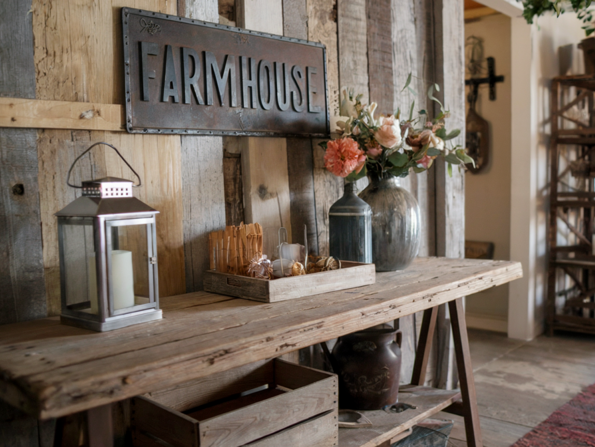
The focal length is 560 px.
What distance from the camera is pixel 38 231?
1.36 meters

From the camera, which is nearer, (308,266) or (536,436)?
(308,266)

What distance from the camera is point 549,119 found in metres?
3.89

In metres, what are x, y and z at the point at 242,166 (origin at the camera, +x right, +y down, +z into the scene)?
(-0.17, -0.18, 1.75)

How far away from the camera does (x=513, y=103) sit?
375 centimetres

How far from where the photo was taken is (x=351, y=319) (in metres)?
1.32

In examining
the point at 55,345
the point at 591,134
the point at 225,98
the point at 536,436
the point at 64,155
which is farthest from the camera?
the point at 591,134

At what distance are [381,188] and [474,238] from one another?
272 centimetres

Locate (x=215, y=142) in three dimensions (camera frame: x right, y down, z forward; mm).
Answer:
(-239, -237, 1670)

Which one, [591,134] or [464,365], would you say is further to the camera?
[591,134]

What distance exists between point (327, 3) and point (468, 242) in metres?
2.76

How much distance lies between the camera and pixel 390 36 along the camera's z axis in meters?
2.21

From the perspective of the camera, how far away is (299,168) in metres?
1.91

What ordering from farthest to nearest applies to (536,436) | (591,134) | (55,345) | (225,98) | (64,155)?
(591,134) > (536,436) > (225,98) > (64,155) > (55,345)

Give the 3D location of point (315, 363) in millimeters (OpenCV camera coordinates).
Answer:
(64, 491, 1978)

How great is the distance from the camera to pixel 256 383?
1661 millimetres

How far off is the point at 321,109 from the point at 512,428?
5.45 ft

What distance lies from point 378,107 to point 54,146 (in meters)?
1.23

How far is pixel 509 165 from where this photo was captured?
4148 millimetres

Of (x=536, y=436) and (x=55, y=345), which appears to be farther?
(x=536, y=436)

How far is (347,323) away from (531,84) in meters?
2.99

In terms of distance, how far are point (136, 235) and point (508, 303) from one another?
3.37m

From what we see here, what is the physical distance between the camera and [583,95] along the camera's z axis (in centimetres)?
374
